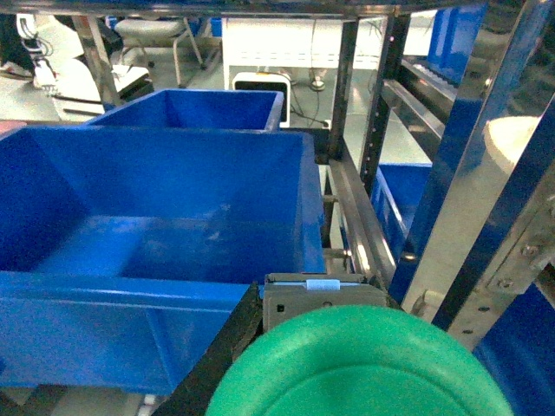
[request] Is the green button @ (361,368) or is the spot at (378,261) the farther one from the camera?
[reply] The spot at (378,261)
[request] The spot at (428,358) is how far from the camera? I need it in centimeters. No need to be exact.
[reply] About 7 cm
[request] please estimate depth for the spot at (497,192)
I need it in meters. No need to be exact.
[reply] About 0.24 m
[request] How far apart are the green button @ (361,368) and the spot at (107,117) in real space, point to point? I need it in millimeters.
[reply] About 764 mm
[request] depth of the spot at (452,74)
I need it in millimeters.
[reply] About 845 mm
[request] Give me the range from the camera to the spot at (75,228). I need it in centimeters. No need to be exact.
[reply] About 61 cm
